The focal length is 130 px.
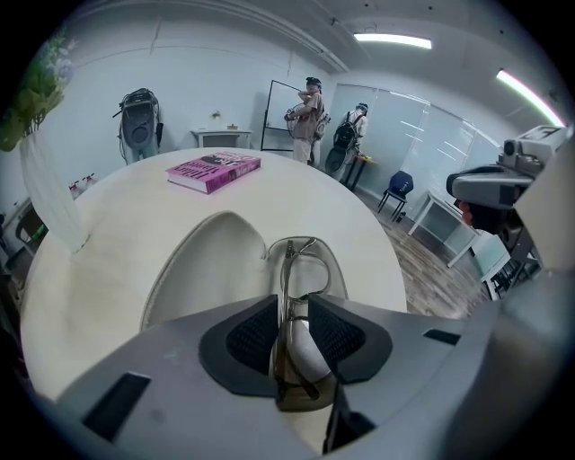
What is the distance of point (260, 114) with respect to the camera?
7.066 feet

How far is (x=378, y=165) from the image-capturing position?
2509 mm

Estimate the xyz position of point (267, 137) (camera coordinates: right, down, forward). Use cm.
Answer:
(-46.2, -194.6, 253.9)

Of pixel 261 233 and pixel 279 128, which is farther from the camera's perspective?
pixel 279 128

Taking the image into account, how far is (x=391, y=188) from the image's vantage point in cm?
209.0

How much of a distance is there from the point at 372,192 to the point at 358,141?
143.6 centimetres

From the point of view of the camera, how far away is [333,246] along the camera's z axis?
0.218 meters

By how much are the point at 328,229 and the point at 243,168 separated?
28.3cm

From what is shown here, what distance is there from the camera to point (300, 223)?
0.248m

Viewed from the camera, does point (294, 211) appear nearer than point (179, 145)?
Yes

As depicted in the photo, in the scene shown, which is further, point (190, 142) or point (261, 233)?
point (190, 142)

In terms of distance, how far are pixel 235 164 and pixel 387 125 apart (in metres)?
3.422

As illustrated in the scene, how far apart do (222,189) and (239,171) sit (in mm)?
83

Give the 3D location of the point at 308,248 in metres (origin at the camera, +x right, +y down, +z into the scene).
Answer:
(0.030, 0.028, 0.205)

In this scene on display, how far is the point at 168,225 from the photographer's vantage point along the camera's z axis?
17.8 centimetres

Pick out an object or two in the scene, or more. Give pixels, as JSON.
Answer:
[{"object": "thin-framed glasses", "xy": [301, 260]}]

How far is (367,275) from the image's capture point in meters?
0.185

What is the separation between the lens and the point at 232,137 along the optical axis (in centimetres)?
211.8
